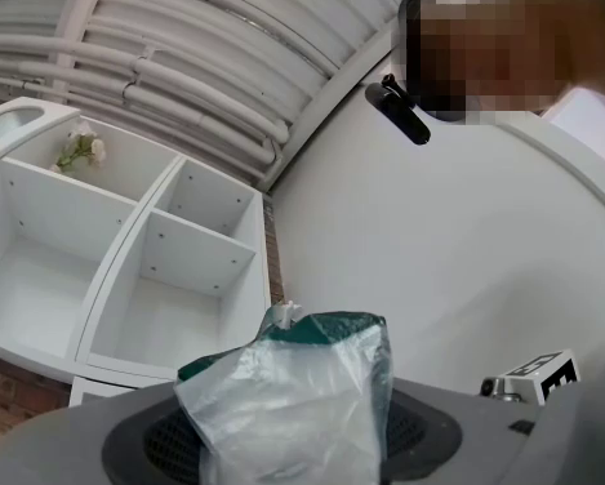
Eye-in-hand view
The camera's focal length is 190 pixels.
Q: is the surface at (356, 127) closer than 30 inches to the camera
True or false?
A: false
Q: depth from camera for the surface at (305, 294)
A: 32.7 inches
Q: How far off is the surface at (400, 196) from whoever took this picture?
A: 26.5 inches
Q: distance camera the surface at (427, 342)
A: 16.1 inches
